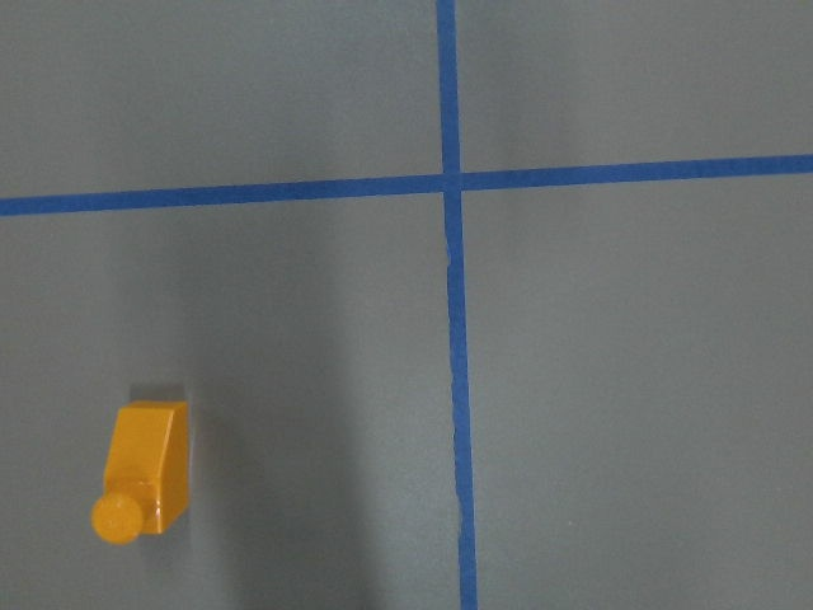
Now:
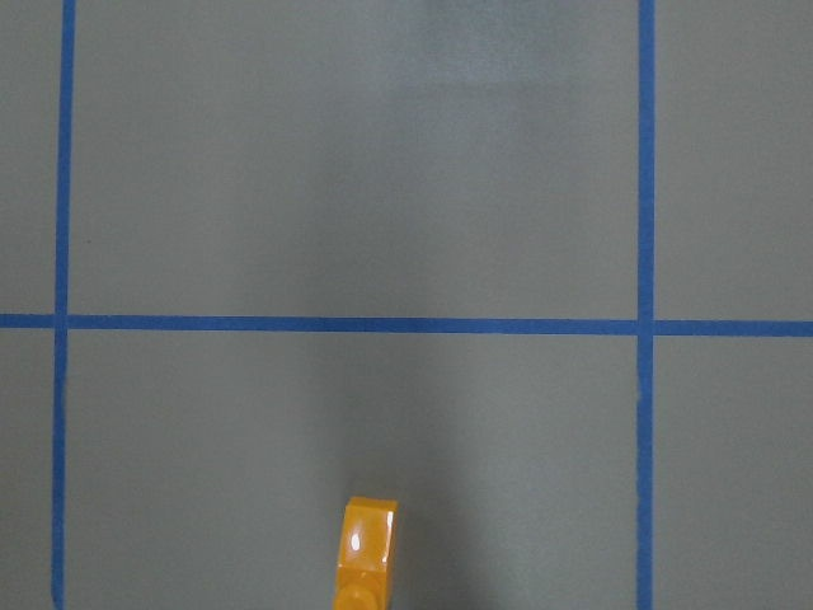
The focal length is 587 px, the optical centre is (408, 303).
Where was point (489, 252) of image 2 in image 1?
[270, 104]
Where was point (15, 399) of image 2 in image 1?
out of view
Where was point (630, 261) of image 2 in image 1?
[431, 106]
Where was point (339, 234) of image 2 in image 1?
[90, 92]
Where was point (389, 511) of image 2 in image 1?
[170, 412]
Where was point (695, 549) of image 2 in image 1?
[517, 425]
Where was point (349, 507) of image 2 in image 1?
[124, 410]
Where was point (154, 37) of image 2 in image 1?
out of view
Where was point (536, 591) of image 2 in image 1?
[350, 486]
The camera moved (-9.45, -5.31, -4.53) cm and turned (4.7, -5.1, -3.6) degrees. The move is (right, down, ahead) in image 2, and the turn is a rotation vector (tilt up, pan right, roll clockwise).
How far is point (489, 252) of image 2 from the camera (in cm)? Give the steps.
In image 1: (270, 104)
Lens distortion: small
With the camera's turn undone = (270, 104) rotated by (-4.7, 5.1, 3.6) degrees = (337, 153)
Disparity in x = 337 - 489 = -152 px
Pixels from centre = 337 - 408 = -71 px
Depth = (focal length · move right - pixels from centre · move ahead) / disparity = (587 · (-9.45) - (-71) · (-4.53)) / (-152) = (-5547.15 - 321.63) / (-152) = -5868.78 / (-152) = 38.6 cm
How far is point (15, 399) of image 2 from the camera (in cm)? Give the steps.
In image 1: out of view, so can't triangulate
Depth ≈ 41.9 cm
